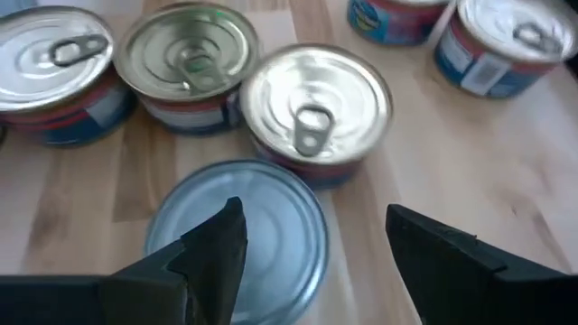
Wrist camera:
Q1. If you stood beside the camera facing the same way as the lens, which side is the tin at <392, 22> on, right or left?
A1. right

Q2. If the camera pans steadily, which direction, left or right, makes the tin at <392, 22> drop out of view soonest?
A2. left

